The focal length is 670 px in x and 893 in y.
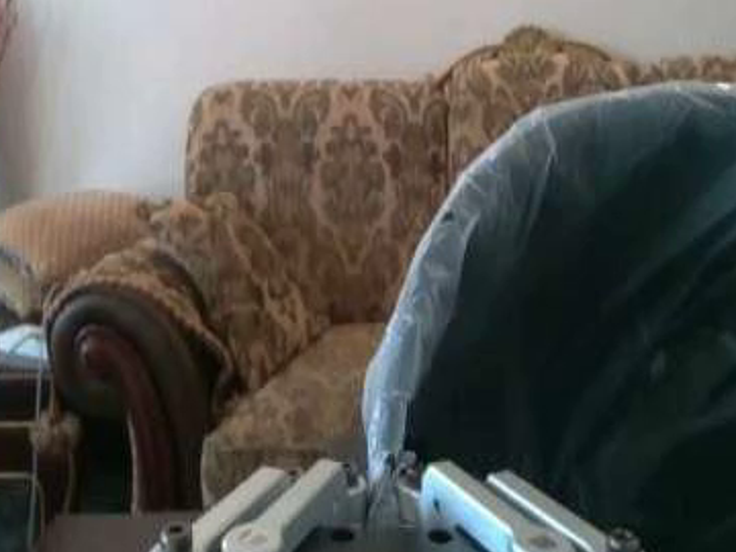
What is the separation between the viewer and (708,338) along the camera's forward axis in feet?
0.951

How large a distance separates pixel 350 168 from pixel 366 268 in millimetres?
219

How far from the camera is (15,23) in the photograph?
2.180 m

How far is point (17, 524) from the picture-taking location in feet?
6.527

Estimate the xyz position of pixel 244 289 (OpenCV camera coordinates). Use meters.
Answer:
(-0.287, 0.019, 1.510)

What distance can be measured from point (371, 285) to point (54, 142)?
1.205 meters

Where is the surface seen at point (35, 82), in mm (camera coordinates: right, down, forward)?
(-1147, -500, 2205)

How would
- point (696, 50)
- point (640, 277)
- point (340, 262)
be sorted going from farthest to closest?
point (696, 50)
point (340, 262)
point (640, 277)

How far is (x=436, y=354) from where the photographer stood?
0.240m

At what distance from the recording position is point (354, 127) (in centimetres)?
188.7

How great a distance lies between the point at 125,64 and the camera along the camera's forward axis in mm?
2184

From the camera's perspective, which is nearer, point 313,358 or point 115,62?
point 313,358

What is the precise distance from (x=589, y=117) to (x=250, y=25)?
2.034 metres

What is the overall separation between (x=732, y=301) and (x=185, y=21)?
2.126 meters

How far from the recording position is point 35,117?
2221mm

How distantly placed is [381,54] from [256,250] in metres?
0.791

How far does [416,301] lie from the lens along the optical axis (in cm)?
23.2

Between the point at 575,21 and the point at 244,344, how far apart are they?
4.424 feet

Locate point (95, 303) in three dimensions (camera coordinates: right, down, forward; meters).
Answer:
(-0.570, 0.041, 1.357)

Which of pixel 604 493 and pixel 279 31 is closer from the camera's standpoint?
pixel 604 493

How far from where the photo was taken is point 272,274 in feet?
5.368

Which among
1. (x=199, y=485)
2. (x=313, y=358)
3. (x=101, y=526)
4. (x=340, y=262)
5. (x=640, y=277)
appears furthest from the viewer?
(x=340, y=262)

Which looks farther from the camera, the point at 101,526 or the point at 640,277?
the point at 101,526
